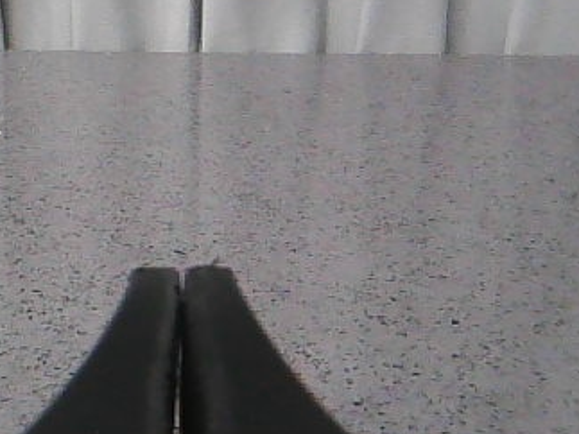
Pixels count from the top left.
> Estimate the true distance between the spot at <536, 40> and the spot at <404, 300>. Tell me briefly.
47.6 centimetres
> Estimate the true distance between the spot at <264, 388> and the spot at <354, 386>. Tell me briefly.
28.2 centimetres
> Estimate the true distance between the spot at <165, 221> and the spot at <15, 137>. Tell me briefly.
16.6 centimetres
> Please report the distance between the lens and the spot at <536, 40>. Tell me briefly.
About 80.5 centimetres.
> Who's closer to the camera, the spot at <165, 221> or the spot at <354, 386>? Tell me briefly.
The spot at <354, 386>, by the look of it.
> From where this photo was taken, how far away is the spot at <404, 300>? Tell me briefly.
About 40.5 centimetres.
